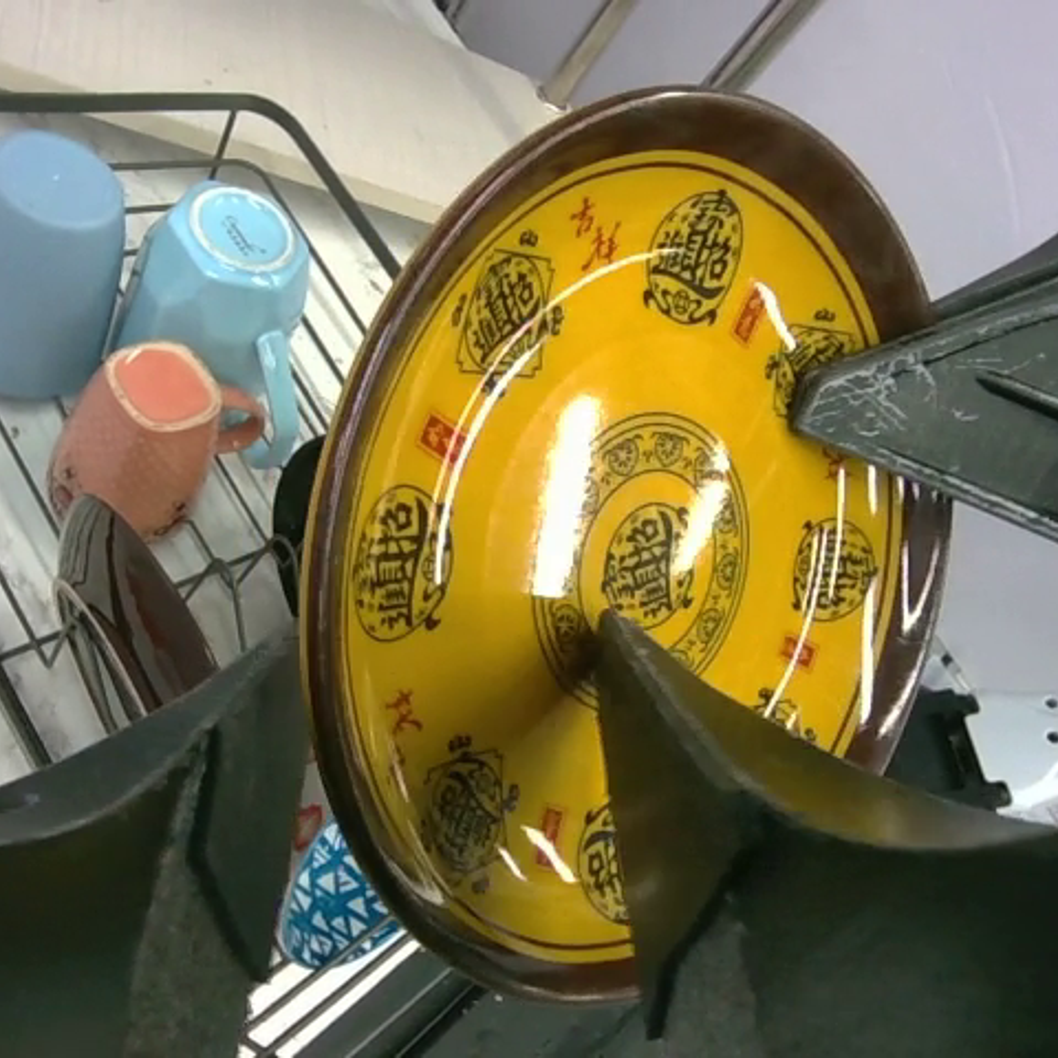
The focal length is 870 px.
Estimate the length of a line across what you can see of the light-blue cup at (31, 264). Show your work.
Actual size ≈ 12.2 cm
Edges: (0, 395), (62, 138)
Size in the image = √((62 - 0)² + (395 - 138)²) = 264 px
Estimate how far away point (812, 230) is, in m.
0.157
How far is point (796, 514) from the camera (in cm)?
18.0
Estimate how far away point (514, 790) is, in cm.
14.1
